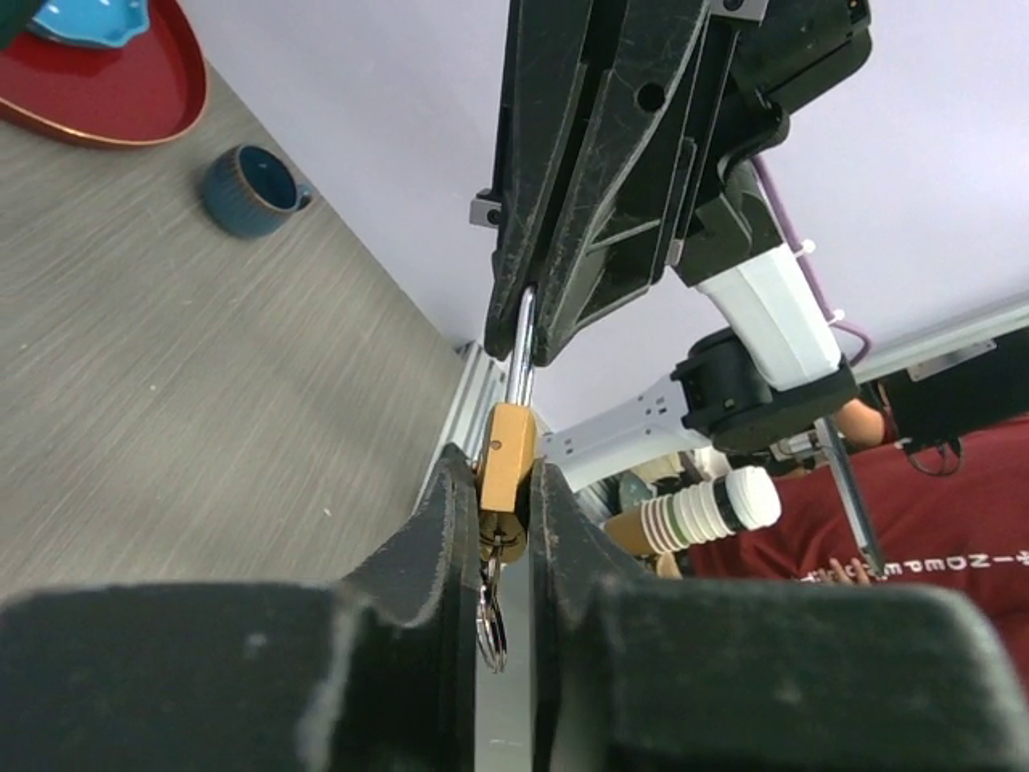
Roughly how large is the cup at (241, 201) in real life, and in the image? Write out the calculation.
Physical span ≈ 9.4 cm
Edge pixels: (219, 224), (282, 162)
Apparent span = √((282 - 219)² + (224 - 162)²) = 88 px
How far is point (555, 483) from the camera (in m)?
0.122
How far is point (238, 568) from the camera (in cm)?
51.7
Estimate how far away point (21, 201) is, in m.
0.478
